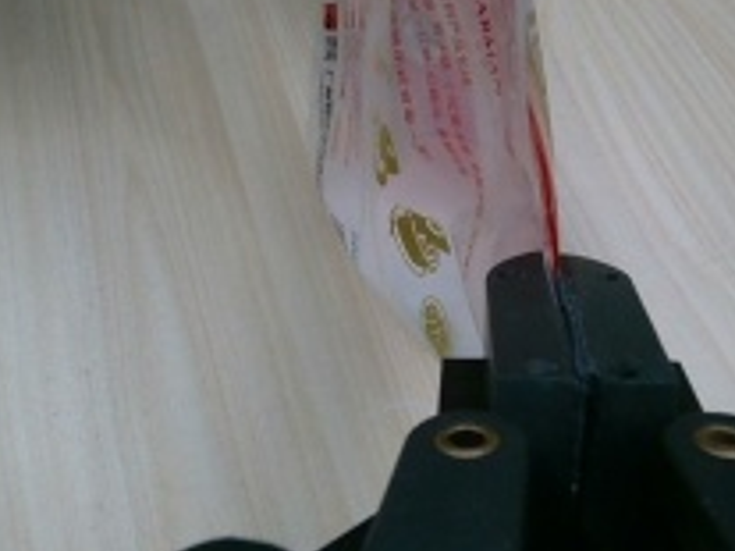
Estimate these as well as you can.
Between the spot at pixel x=651, y=307 and the spot at pixel x=580, y=435, how far is it? I need it in centimeters. -> 21.5 cm or so.
Tell me how far into the scene the spot at pixel x=97, y=172 sits, measured from the camera. I need it in centimeters. -> 31.4 cm, roughly.
Which has the larger depth value, the spot at pixel x=321, y=257 or the spot at pixel x=491, y=442? -> The spot at pixel x=321, y=257 lies farther out.
